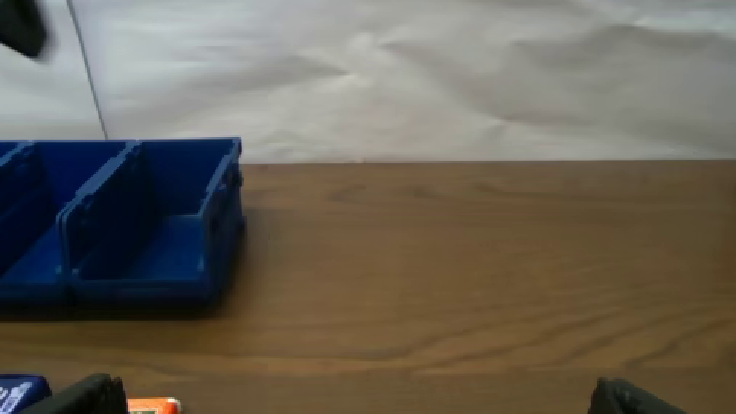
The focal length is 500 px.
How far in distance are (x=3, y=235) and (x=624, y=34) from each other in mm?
625

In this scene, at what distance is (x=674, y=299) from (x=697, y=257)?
0.077 metres

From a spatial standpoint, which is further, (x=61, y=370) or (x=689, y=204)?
(x=689, y=204)

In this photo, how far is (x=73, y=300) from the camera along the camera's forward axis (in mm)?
357

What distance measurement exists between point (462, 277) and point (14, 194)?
0.388m

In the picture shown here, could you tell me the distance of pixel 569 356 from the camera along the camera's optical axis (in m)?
0.333

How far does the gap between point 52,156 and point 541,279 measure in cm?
45.0

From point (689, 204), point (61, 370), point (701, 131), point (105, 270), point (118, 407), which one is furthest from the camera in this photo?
point (701, 131)

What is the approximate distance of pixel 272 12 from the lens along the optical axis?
517mm

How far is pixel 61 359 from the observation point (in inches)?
12.93

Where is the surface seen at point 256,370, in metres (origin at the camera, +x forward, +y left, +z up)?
(0.322, 0.073, -0.107)

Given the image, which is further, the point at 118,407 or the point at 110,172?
the point at 110,172

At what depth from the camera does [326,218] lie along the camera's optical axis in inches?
19.45

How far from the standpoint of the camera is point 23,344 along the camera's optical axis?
0.341 m

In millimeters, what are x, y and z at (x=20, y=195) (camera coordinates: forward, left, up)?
(429, 303, 10)

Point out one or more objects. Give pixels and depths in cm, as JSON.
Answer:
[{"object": "tray", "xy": [78, 230], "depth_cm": 34.8}]

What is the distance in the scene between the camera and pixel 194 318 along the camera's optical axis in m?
0.365

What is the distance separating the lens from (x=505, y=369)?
0.322m
